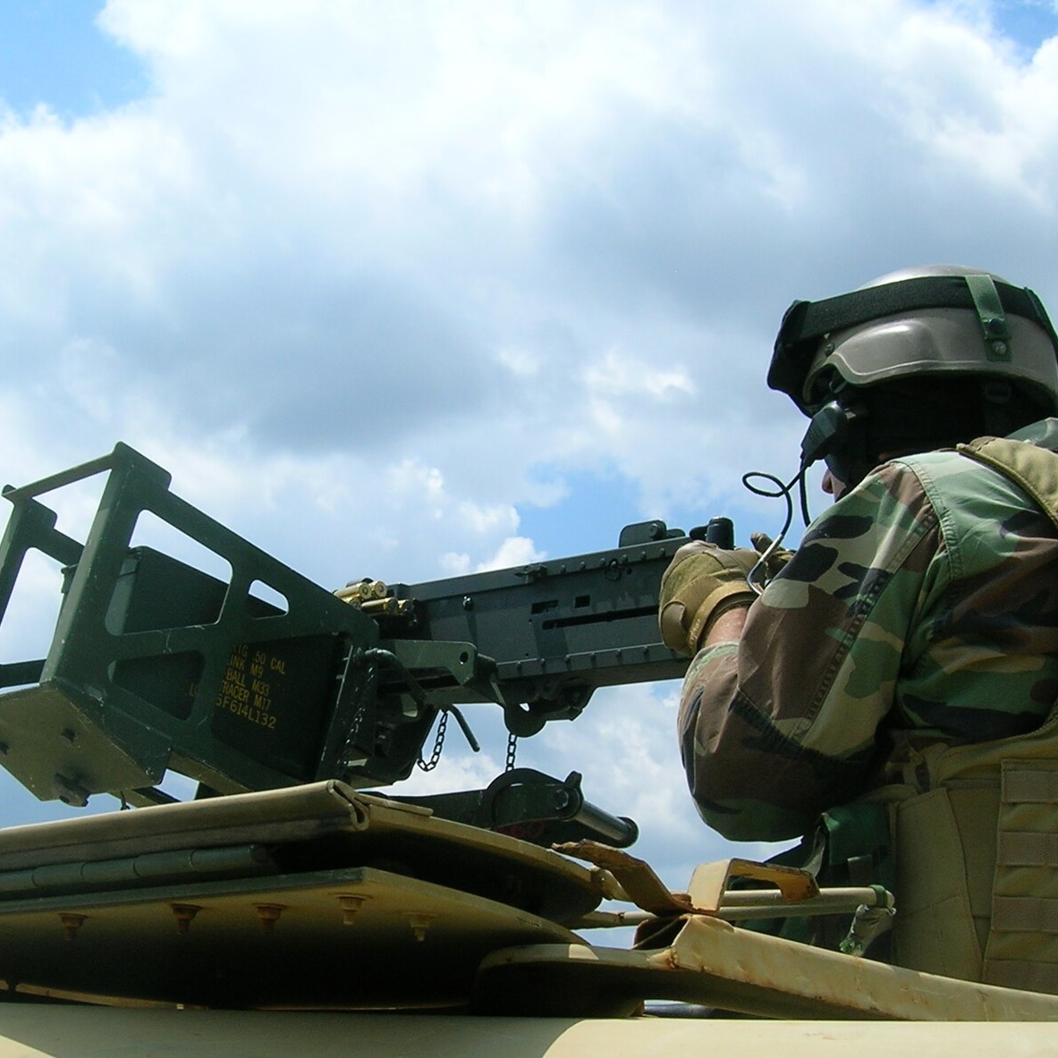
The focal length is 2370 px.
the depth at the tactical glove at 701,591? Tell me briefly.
Estimated at 2.46 m.
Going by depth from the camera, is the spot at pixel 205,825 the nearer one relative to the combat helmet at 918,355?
Yes.
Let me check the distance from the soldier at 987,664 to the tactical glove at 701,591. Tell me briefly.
0.52 m
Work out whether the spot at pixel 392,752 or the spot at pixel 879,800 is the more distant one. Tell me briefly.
It would be the spot at pixel 392,752.
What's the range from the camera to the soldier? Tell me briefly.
It's roughly 1.98 m from the lens.
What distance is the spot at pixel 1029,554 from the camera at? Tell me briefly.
Maybe 1.98 m.
